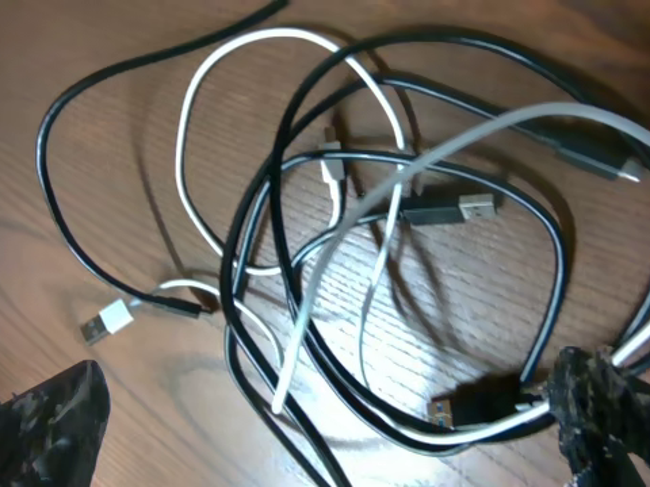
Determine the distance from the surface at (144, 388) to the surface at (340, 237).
172 millimeters
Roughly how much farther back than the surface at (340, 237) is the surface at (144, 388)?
78 millimeters
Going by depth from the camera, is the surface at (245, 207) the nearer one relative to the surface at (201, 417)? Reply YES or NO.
YES
